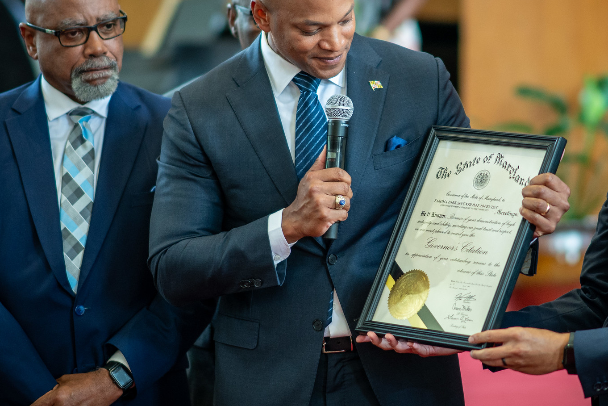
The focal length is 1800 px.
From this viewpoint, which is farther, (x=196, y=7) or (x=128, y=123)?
(x=196, y=7)

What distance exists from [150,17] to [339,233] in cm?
1479

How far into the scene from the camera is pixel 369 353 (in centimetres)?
370

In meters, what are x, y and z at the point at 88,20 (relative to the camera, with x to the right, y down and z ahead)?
(-0.51, -0.43, 4.31)

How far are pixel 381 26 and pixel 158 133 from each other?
813cm

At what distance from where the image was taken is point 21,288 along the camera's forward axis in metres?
4.12

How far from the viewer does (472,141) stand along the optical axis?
3.73 m

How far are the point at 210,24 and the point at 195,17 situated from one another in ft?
1.13

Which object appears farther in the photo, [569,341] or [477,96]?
[477,96]

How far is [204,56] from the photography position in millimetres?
10412

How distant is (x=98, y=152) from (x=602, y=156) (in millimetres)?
4584

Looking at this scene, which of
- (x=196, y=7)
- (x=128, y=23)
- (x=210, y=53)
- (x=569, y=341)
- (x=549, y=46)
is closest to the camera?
(x=569, y=341)

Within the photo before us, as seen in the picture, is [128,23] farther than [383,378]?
Yes

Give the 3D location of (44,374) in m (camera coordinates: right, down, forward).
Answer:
(-0.58, 0.38, 4.06)

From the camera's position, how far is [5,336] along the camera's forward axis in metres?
4.03

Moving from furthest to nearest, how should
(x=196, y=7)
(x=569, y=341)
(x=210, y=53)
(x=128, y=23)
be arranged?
(x=128, y=23), (x=196, y=7), (x=210, y=53), (x=569, y=341)

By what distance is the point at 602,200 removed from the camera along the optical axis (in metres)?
8.46

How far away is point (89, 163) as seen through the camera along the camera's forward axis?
4272 millimetres

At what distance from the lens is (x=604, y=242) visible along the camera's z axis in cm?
394

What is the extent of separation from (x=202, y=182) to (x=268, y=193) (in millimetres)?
151

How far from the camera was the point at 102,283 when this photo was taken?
4174 millimetres

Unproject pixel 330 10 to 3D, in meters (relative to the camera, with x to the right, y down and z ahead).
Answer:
(0.05, -0.38, 3.55)

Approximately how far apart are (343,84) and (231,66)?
279 millimetres
